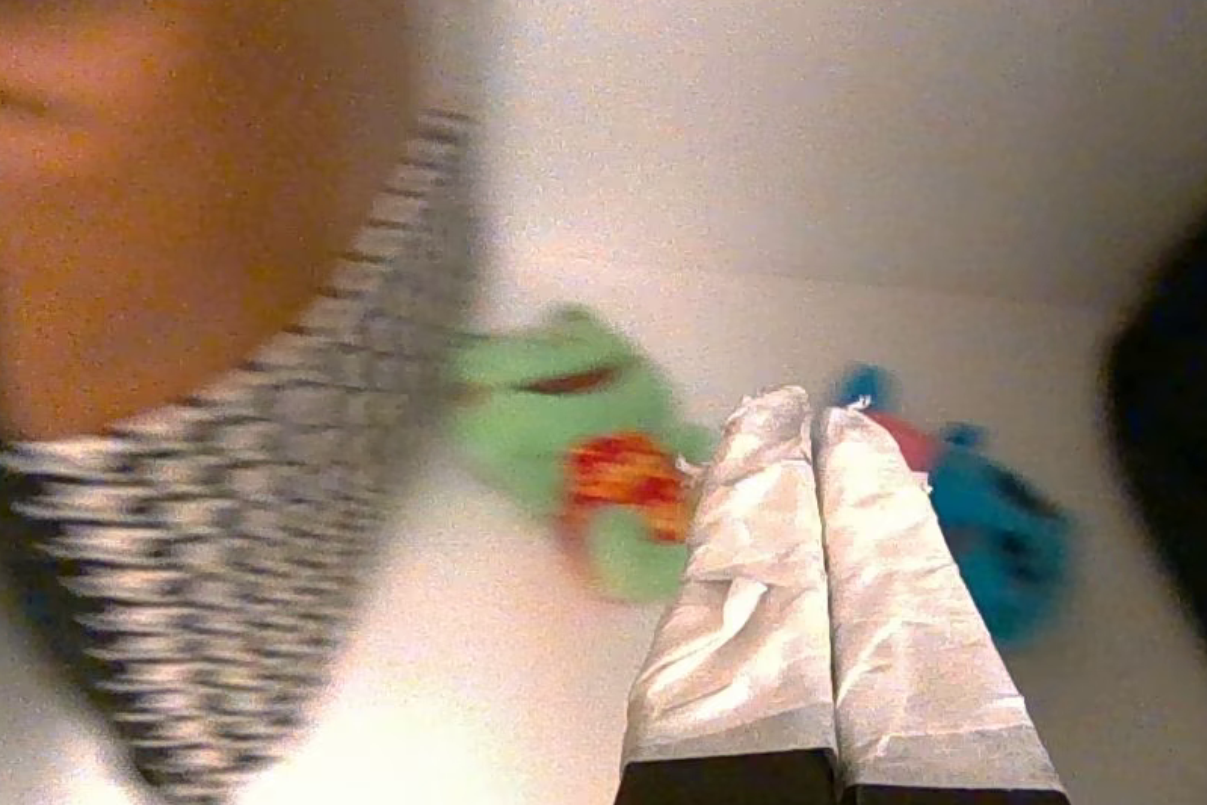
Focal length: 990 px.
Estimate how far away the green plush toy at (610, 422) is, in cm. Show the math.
Real size: about 11.0 cm
Edge pixels: (528, 511), (657, 372)
Size in pixels = sqrt((657 - 528)^2 + (511 - 372)^2) = 190 px
Distance = focal length * real size / size in pixels = 990 * 11.0 / 190 = 57.3 cm
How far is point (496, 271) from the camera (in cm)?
67.1
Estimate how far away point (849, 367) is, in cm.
69.6
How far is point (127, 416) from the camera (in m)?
0.27
